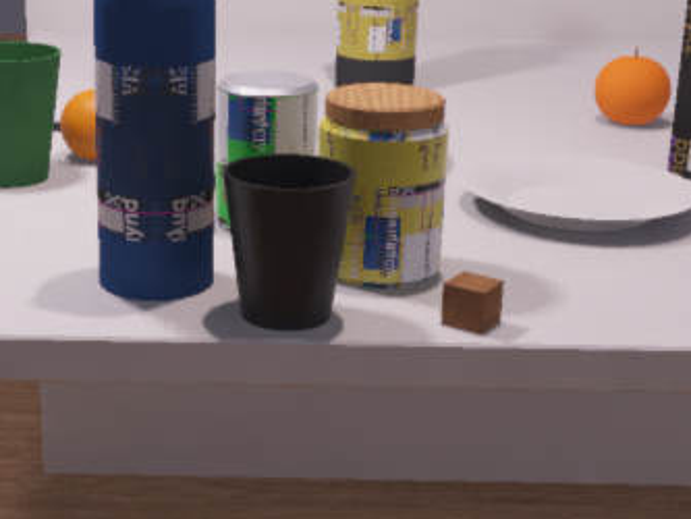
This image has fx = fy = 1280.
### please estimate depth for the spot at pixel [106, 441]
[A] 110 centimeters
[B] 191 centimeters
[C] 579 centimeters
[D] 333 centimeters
B

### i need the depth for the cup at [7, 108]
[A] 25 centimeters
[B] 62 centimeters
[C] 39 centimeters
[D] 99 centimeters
D

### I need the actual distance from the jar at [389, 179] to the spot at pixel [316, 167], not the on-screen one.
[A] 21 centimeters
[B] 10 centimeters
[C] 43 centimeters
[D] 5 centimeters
D

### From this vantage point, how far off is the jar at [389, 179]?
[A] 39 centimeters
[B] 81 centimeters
B

